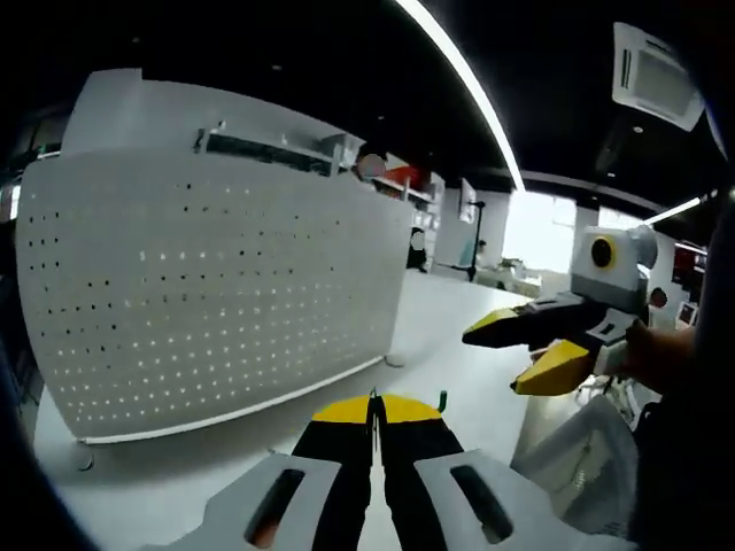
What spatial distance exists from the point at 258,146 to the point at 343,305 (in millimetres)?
2367

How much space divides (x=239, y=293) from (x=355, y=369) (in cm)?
31.8

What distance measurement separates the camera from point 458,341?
2.416 feet

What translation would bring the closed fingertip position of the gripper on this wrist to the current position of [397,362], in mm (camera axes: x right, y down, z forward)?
(67, 147, 446)

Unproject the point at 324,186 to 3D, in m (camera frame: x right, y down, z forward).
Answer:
(-0.070, -0.141, 0.341)

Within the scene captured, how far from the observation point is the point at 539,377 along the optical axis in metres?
0.095

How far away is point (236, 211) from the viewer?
0.253m

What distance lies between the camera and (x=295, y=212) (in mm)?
318

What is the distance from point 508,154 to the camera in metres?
2.961

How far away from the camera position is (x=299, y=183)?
1.009 ft

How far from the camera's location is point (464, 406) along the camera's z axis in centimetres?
41.5

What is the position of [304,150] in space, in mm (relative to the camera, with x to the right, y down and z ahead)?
(-728, -1427, 2336)

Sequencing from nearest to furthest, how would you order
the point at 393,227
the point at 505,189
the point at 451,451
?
the point at 451,451
the point at 393,227
the point at 505,189

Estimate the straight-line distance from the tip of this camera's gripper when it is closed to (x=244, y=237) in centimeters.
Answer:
23.7

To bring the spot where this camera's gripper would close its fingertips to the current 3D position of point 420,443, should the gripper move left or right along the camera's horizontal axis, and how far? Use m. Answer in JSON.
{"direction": "right", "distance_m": 0.018}

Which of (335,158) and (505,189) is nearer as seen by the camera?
(335,158)

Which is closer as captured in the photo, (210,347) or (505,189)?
(210,347)

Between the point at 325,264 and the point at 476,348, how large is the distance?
55.9 centimetres

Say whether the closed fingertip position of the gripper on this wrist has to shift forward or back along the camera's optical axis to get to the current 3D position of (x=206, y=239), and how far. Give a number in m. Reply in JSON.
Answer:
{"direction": "forward", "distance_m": 0.109}

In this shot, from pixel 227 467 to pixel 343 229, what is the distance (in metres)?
0.403

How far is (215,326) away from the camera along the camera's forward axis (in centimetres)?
26.3

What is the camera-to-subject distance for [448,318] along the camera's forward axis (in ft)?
3.157

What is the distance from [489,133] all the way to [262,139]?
3290mm

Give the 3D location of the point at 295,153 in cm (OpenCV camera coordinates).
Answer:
(-82.9, -140.2, 232.5)

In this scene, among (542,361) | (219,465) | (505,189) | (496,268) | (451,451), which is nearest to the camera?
(451,451)

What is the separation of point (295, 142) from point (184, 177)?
3.107m

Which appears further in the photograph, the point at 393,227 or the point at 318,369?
the point at 393,227
